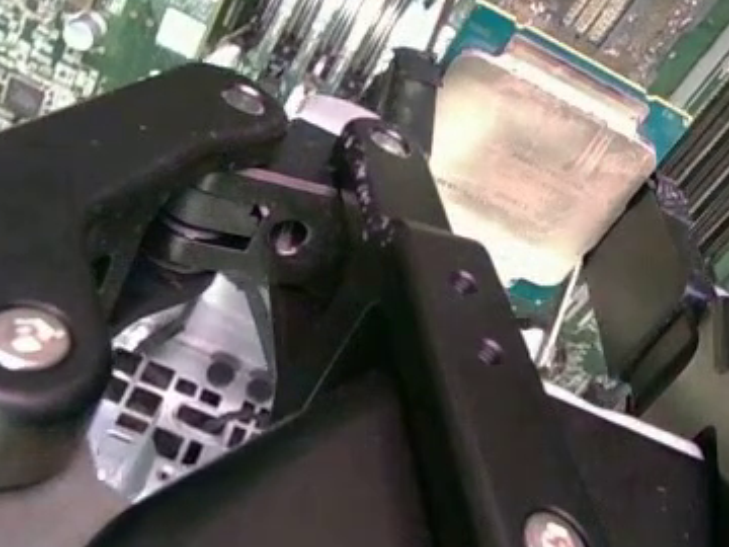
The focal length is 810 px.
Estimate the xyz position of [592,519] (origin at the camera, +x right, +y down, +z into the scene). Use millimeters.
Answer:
(19, 20, 66)

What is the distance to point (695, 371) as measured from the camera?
0.354 feet

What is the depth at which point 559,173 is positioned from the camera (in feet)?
0.465

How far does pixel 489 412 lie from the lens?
0.233ft

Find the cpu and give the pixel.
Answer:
(539, 132)

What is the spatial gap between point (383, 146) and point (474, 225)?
47 mm

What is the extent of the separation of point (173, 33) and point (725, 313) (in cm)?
17.6

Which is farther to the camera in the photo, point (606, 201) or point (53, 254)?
point (606, 201)

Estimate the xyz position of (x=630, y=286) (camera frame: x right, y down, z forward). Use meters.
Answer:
(0.046, 0.002, 0.136)

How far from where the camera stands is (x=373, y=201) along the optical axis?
9.8 cm

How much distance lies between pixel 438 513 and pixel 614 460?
26mm

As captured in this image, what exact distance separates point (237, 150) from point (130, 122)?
13mm

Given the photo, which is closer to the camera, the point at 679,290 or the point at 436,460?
the point at 436,460

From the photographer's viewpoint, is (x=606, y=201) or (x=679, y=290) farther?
(x=606, y=201)

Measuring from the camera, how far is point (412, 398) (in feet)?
0.251

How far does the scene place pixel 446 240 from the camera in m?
0.091

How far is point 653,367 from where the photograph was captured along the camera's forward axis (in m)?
0.121

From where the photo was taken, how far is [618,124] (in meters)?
0.134
